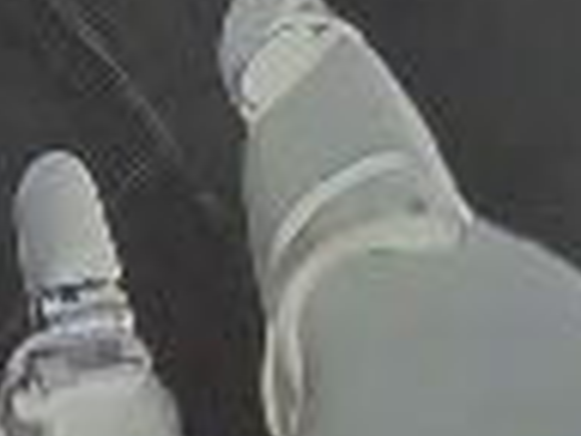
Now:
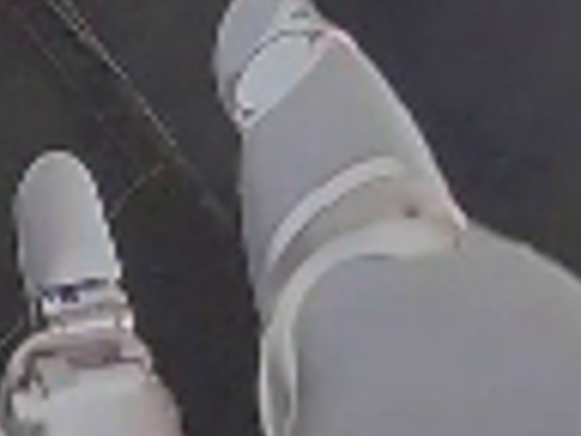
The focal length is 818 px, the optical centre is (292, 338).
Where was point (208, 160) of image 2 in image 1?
[206, 154]
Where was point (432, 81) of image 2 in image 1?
[428, 76]
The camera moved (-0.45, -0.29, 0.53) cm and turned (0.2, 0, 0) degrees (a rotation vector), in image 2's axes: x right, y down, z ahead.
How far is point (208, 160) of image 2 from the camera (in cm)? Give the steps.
In image 1: (206, 154)
Lens distortion: too large to triangulate
Depth ≈ 92.3 cm
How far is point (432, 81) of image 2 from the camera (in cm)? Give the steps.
In image 1: (428, 76)
Lens distortion: too large to triangulate
Depth ≈ 104.5 cm
